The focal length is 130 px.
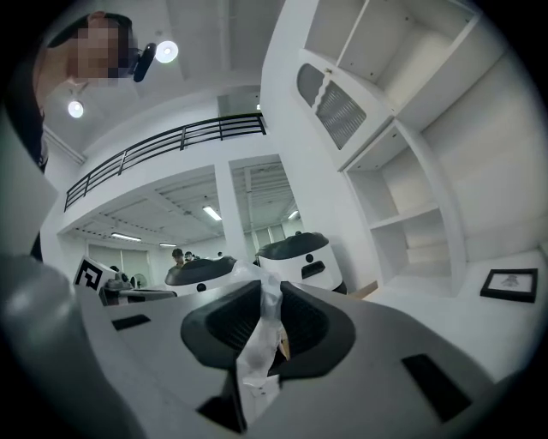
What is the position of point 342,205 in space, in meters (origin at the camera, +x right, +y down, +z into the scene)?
(0.499, -0.088, 0.862)

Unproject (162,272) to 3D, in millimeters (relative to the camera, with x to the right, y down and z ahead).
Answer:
(-4808, 2359, 4309)

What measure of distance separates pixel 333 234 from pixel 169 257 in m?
6.375

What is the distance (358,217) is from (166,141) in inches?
131.06

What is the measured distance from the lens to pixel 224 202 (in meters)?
1.598

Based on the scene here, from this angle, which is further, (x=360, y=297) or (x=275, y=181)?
(x=275, y=181)

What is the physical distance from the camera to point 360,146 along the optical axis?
14.03 inches

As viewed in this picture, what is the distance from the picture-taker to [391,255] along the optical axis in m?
0.408

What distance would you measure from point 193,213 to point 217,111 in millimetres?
2806

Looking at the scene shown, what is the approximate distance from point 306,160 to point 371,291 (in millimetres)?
1179

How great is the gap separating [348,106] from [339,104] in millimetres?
53

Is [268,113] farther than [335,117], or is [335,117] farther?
[268,113]

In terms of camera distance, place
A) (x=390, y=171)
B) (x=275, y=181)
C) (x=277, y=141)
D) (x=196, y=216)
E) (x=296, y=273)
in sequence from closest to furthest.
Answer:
(x=390, y=171), (x=296, y=273), (x=277, y=141), (x=275, y=181), (x=196, y=216)

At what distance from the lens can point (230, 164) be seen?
1.827 m

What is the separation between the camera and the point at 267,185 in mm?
3301

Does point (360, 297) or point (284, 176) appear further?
point (284, 176)

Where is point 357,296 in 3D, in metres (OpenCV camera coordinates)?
(0.426, 0.399, 0.529)

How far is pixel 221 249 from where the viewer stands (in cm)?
521.3

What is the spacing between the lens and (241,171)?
2.337 m

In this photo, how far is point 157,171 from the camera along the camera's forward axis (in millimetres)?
1543

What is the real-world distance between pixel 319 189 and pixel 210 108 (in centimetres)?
347.5

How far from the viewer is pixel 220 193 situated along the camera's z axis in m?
1.621

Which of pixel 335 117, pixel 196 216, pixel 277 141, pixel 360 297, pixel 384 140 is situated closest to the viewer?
pixel 384 140
